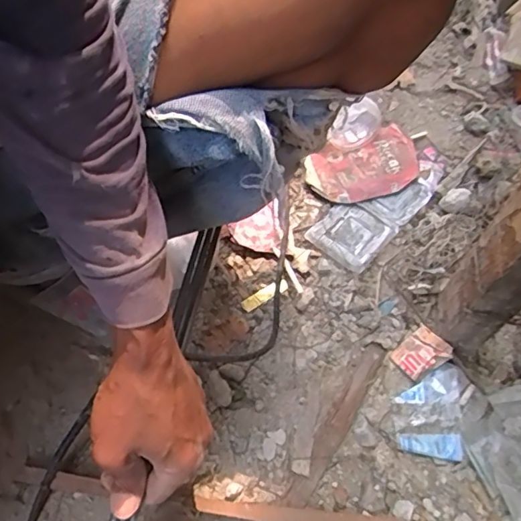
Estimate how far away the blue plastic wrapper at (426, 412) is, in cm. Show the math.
Endpoints: (448, 362), (448, 461)
Physical size ≈ 10.2 cm
Size in the image = 461 - 362 = 99 px
Focal length ≈ 530 px
Depth = focal length · physical size / size in the image = 530 · 10.2 / 99 = 54.6 cm
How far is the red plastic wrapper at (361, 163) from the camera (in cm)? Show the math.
Endpoints: (306, 183), (416, 151)
Physical size ≈ 14.3 cm
Size in the image = √((416 - 306)² + (183 - 151)²) = 115 px
Depth = focal length · physical size / size in the image = 530 · 14.3 / 115 = 65.9 cm
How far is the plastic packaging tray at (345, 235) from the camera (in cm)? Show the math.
Endpoints: (325, 215), (376, 254)
Physical size ≈ 7.7 cm
Size in the image = √((376 - 325)² + (254 - 215)²) = 64 px
Depth = focal length · physical size / size in the image = 530 · 7.7 / 64 = 63.8 cm
